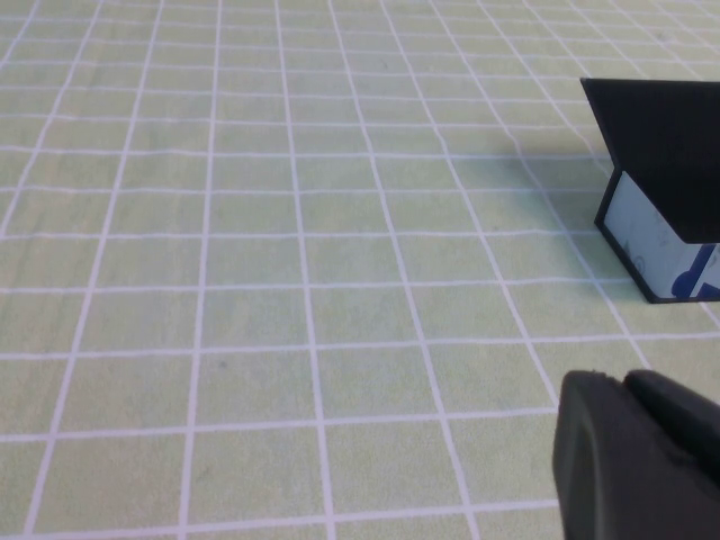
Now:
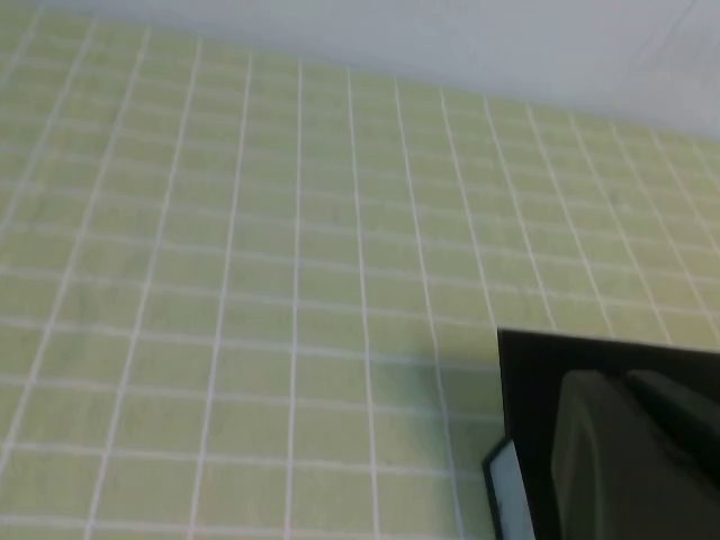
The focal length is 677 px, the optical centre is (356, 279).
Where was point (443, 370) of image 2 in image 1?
[529, 161]
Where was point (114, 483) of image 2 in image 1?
[218, 256]
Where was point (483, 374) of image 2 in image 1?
[571, 160]
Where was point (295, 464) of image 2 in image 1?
[398, 234]
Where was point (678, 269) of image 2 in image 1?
out of view
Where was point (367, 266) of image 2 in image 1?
[428, 96]
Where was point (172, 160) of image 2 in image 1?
[215, 39]
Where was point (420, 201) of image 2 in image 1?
[467, 50]
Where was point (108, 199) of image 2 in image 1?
[160, 68]
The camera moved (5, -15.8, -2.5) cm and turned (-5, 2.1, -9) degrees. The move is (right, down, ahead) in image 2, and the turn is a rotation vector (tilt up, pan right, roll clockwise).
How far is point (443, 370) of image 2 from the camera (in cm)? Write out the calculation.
In image 1: (529, 161)
Lens distortion: small
Corrected for the turn = (529, 161) rotated by (5, -2.1, 9) degrees = (527, 128)
Disparity in y = 128 − 370 = -242 px
Pixels from centre = 128 − 279 = -151 px
Depth = (focal length × move down − pixels from centre × move ahead) / disparity = (677 × (-15.8) − (-151) × (-2.5)) / (-242) = (-10696.6 − 377.5) / (-242) = -11074.1 / (-242) = 45.8 cm
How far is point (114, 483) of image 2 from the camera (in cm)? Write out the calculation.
In image 1: (218, 256)
Lens distortion: small
Corrected for the turn = (218, 256) rotated by (5, -2.1, 9) degrees = (201, 173)
Disparity in y = 173 − 483 = -310 px
Pixels from centre = 173 − 279 = -106 px
Depth = (focal length × move down − pixels from centre × move ahead) / disparity = (677 × (-15.8) − (-106) × (-2.5)) / (-310) = (-10696.6 − 265) / (-310) = -10961.6 / (-310) = 35.4 cm
